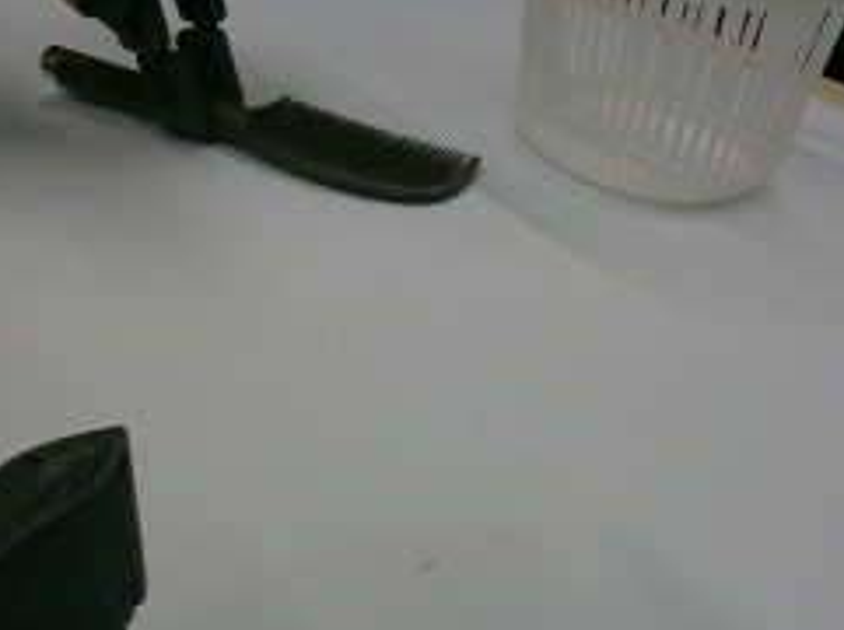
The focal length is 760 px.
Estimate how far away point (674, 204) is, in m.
0.331
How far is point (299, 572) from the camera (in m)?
0.185
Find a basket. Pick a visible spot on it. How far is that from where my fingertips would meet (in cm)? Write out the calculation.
Where the fingertips would meet: at (503, 453), depth ~ 11.2 cm
Basket: at (670, 71), depth ~ 29.2 cm
Ahead = object depth - fingertip depth = 29.2 - 11.2 = 18.0 cm
Right of the fingertips ~ 7.8 cm
Down from the fingertips ~ -13.6 cm
Straight-line distance = sqrt(ahead**2 + right**2 + down**2) = sqrt(18.0**2 + 7.8**2 + (-13.6)**2) = 23.9 cm
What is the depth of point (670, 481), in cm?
21.3
